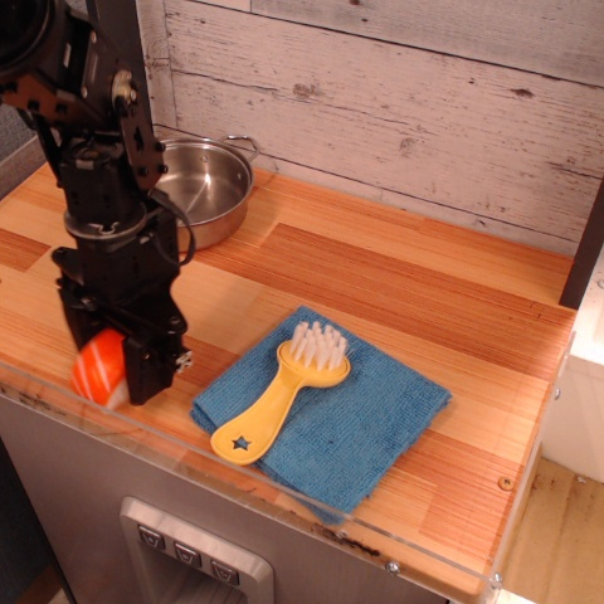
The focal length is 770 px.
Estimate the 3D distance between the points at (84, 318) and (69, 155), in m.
0.110
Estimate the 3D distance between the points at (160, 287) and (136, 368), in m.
0.044
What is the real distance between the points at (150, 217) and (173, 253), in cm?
3.2
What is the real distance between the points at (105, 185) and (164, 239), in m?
0.054
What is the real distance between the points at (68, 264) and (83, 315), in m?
0.030
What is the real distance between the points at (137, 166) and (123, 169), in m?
0.009
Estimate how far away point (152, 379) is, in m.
0.424
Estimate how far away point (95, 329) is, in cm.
44.1
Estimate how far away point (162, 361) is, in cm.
40.0
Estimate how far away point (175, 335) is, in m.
0.385
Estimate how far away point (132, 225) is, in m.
0.369
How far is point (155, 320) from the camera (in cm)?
38.4
